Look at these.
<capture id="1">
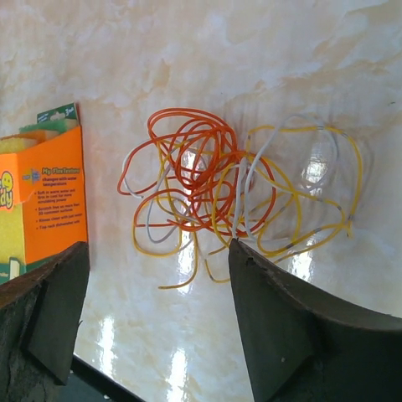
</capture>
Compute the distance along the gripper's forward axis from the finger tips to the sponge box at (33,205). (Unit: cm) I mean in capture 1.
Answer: 8.8
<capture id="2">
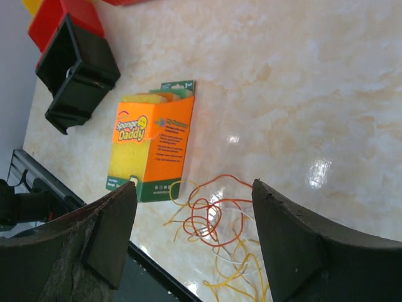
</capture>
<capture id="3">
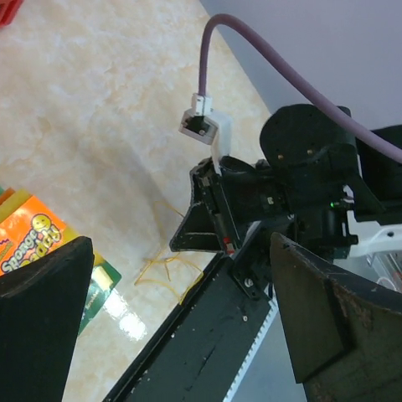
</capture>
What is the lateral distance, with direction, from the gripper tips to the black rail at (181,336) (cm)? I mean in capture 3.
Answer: 0.4 to the right
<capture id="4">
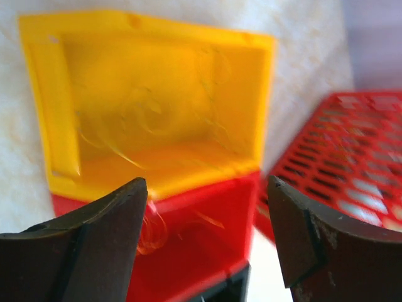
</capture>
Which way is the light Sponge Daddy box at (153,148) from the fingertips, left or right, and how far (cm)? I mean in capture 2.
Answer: 5.0 to the left
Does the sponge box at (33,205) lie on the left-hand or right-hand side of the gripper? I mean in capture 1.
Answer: left
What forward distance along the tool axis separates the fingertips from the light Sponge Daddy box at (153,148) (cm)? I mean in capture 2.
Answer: 10.5
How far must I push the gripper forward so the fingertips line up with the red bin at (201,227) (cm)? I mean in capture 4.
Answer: 4.9
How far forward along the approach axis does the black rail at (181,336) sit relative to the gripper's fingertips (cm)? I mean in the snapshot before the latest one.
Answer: 5.5
